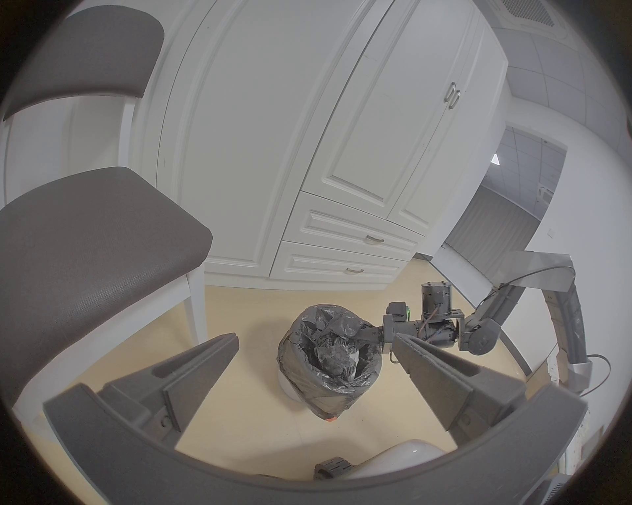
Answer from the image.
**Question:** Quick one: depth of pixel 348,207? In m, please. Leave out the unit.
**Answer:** 0.589

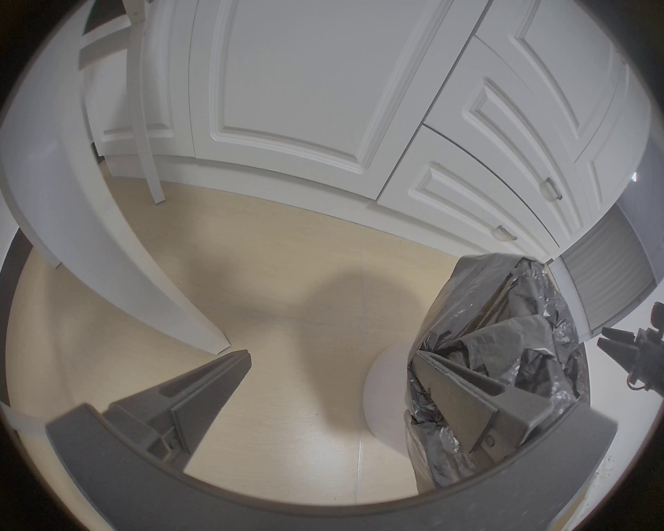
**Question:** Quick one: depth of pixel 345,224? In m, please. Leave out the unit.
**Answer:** 0.429

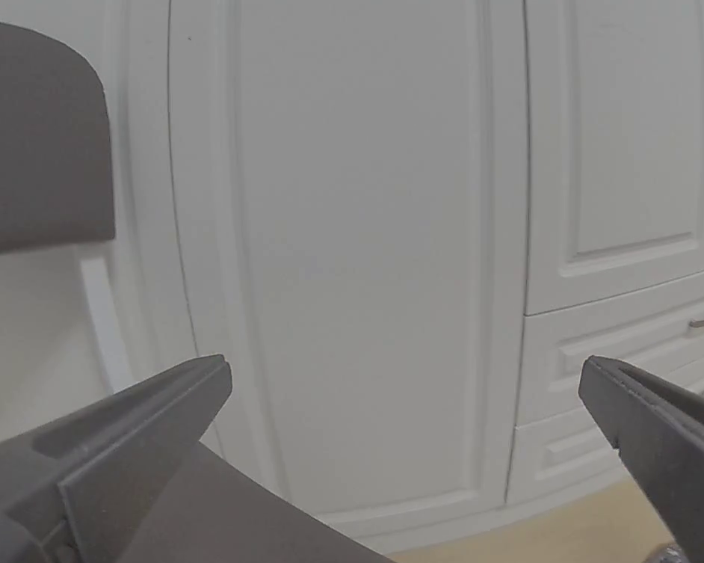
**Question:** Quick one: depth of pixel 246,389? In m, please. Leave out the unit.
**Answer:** 0.475

